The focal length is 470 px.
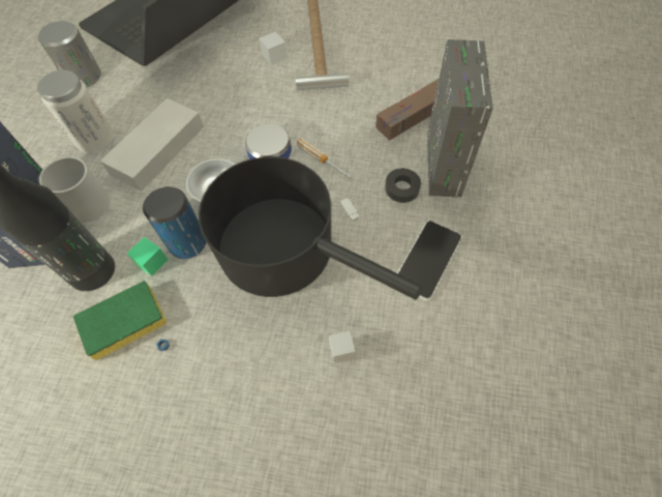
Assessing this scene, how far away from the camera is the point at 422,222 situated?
836 mm

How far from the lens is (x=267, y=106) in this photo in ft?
3.23

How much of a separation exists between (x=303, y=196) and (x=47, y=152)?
1.693 feet

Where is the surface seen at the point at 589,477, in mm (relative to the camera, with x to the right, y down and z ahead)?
(351, 312, 627)

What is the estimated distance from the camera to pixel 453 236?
2.656 ft

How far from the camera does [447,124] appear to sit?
0.70 metres

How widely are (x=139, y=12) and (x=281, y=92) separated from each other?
0.42 m

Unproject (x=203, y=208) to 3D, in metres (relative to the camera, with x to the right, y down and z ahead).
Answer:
(-0.194, -0.061, 0.736)

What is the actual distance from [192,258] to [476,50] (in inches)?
22.44

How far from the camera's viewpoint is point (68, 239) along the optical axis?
68.6 centimetres

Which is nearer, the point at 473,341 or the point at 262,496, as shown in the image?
the point at 262,496

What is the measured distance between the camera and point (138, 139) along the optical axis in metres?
0.90

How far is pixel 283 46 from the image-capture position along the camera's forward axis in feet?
3.37

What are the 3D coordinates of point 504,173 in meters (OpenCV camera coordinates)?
(0.329, -0.142, 0.883)

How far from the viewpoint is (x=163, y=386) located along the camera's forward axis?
71.1 centimetres

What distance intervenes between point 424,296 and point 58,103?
27.44 inches

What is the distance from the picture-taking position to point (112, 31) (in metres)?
1.09

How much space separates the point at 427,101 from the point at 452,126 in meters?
0.24

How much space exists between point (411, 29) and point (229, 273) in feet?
2.41
